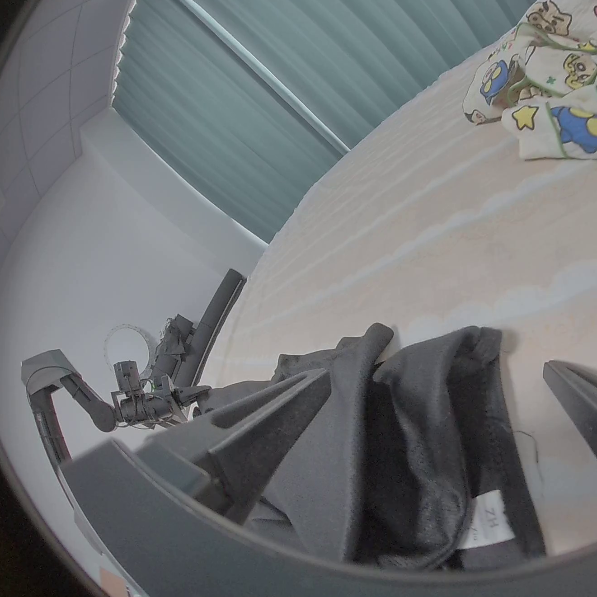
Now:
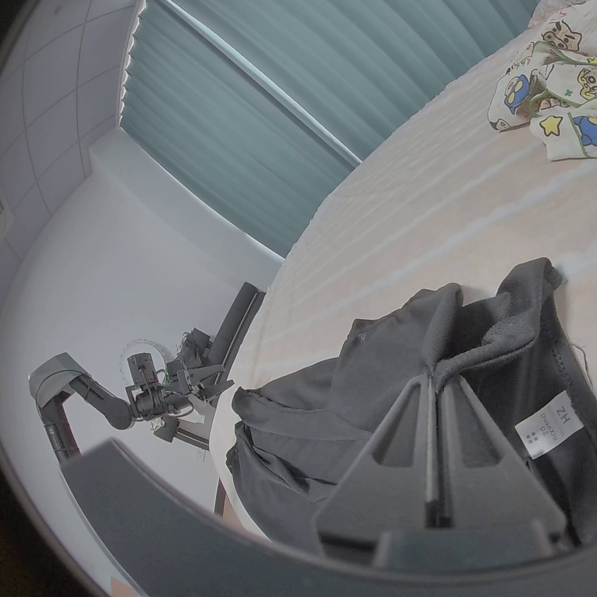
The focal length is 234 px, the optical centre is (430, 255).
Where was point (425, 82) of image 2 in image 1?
[419, 72]
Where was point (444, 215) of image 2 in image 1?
[402, 218]
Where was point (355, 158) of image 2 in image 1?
[343, 146]
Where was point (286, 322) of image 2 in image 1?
[255, 317]
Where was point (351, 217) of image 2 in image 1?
[326, 210]
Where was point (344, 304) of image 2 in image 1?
[301, 306]
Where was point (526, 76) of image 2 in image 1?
[505, 62]
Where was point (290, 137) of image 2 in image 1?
[279, 122]
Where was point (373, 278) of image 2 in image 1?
[328, 282]
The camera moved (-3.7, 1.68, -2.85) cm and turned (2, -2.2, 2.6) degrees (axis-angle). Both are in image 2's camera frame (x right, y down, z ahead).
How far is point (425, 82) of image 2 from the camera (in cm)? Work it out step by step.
Match in image 1: (419, 72)
Lens distortion: too large to triangulate
Depth by eye ≈ 120.6 cm
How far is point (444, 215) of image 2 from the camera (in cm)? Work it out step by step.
Match in image 1: (402, 218)
Lens distortion: small
Corrected for the turn = (402, 218) rotated by (-2, 2.2, -2.6) degrees = (410, 228)
Parallax in x = 410 - 444 = -34 px
Pixels from centre = 410 - 430 = -20 px
Depth = (focal length * move right - pixels from centre * move ahead) / parallax = (234 * (-3.7) - (-20) * (-2.85)) / (-34) = (-865.8 - 57) / (-34) = -922.8 / (-34) = 27.1 cm
